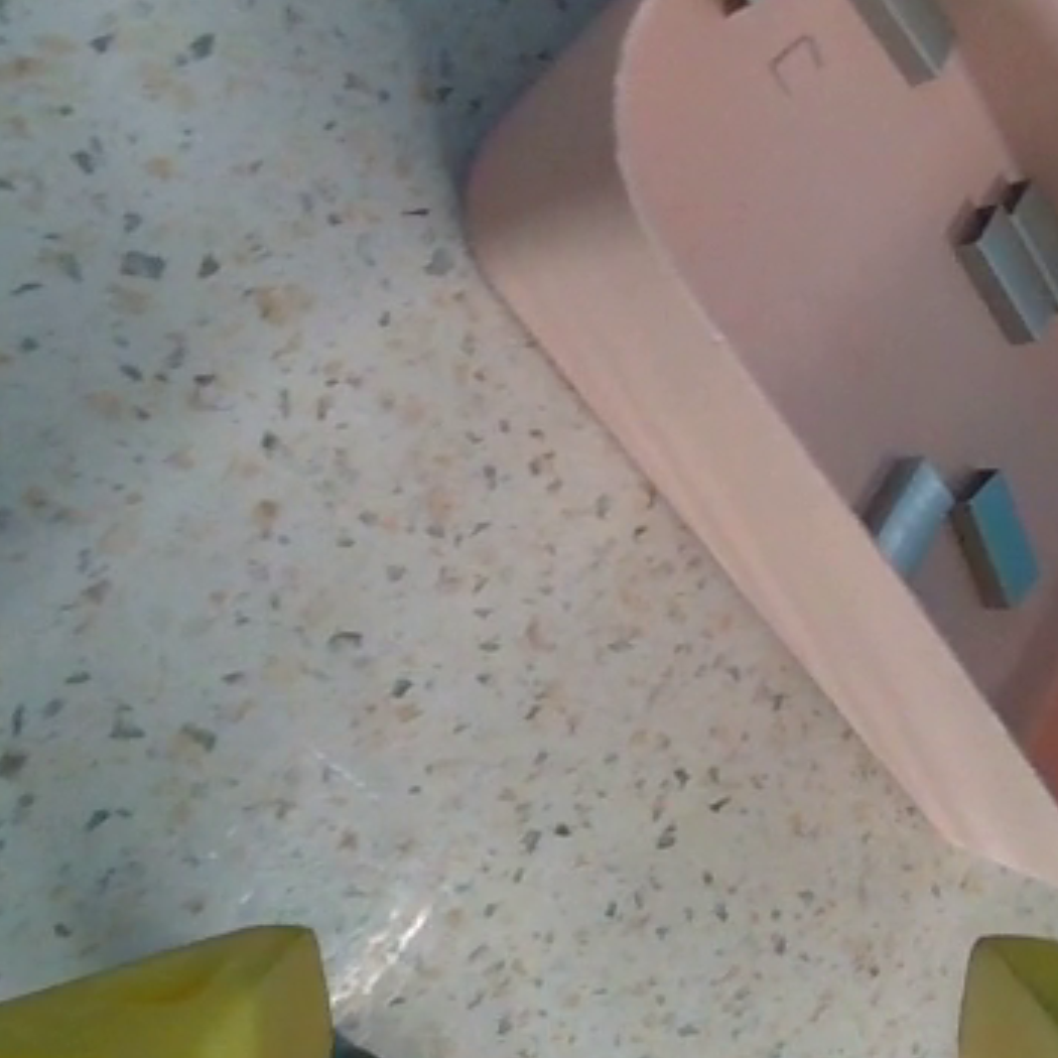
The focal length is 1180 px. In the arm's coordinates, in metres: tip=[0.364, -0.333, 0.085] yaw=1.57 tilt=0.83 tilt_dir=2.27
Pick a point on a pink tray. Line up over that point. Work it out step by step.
Pink tray: pixel (723, 204)
Going straight down, the gripper lands at: (282, 847)
Offset right in the picture ≈ 0.072 m
Offset up in the picture ≈ 0.095 m
Picture right, in the arm's axes = (cos(yaw), sin(yaw)) = (cos(1.57), sin(1.57)) = (0.001, 1.000)
Picture up, in the arm's axes = (-sin(yaw), cos(yaw)) = (-1.000, 0.001)
Move = offset right · picture right + offset up · picture up = 0.072 · (0.001, 1.000) + 0.095 · (-1.000, 0.001) = (-0.095, 0.072) m
Goal = tip + move = (0.364, -0.333) + (-0.095, 0.072) = (0.269, -0.261) m
Length of the move = √((-0.095)² + 0.072²) = 0.119 m
Already lined up (within 0.02 m)? 0.119 ≥ 0.02, so no
